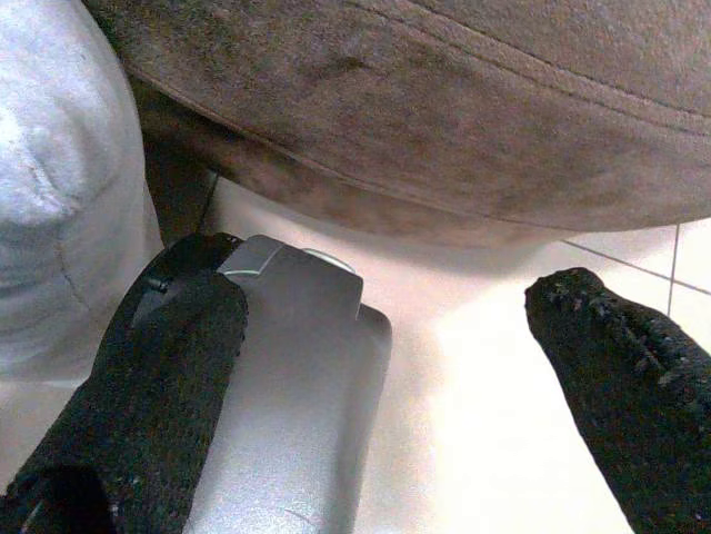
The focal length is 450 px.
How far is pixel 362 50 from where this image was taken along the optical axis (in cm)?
17.2

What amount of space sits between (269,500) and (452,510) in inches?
18.55

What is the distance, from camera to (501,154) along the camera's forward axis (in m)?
0.213

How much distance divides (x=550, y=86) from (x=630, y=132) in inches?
1.76

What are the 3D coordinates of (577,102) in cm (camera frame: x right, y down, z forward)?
(8.8, -6.1, 17.6)

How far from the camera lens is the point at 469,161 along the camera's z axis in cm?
22.4

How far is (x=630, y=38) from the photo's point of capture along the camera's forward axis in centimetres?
15.8

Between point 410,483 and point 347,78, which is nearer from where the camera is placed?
point 347,78

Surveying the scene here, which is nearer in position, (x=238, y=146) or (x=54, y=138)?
(x=54, y=138)

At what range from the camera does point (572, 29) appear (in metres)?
0.156

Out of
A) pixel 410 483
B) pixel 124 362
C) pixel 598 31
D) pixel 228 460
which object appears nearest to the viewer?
pixel 124 362

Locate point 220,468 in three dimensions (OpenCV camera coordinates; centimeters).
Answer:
(-2.7, 4.2, 9.0)

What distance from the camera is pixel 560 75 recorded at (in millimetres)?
167

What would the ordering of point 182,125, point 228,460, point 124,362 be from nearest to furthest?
point 124,362
point 228,460
point 182,125

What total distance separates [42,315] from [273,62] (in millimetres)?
131

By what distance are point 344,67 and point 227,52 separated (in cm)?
5.2

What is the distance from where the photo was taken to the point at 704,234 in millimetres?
668

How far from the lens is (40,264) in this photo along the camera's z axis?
11.4 centimetres

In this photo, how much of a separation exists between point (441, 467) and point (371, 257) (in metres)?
0.248

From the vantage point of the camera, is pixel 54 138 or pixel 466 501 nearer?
pixel 54 138

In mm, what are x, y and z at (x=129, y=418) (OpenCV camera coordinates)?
(-30, 22, 60)

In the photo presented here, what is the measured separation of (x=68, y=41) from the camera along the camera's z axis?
3.80 inches

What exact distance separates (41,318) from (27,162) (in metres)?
0.098
